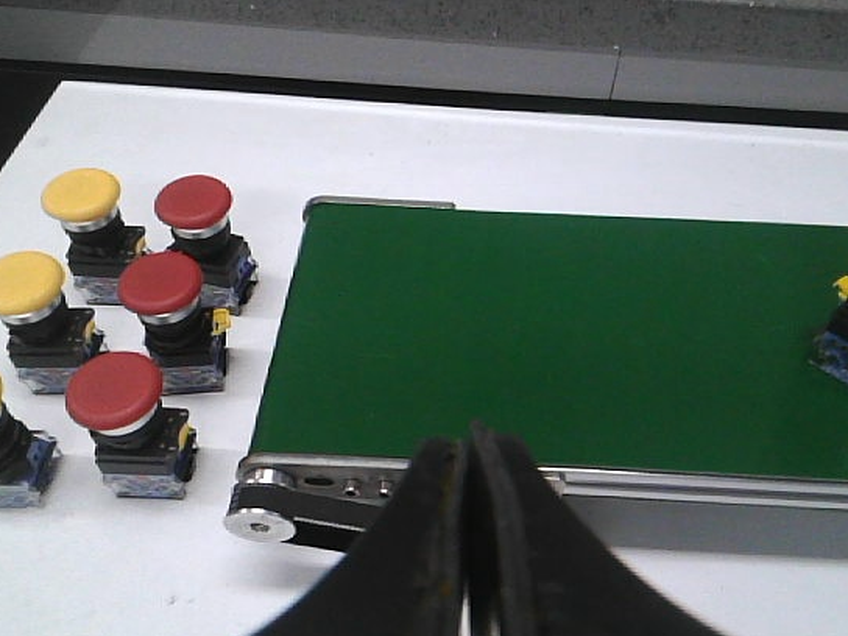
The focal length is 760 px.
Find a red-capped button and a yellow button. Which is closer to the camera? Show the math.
Red-capped button: pixel (114, 388), depth ≈ 31.6 cm
Yellow button: pixel (21, 282), depth ≈ 35.1 cm
Comparison: 31.6 < 35.1
Closer to the camera: red-capped button
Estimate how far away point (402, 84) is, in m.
0.572
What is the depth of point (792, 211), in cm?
51.1
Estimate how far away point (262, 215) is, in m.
0.492
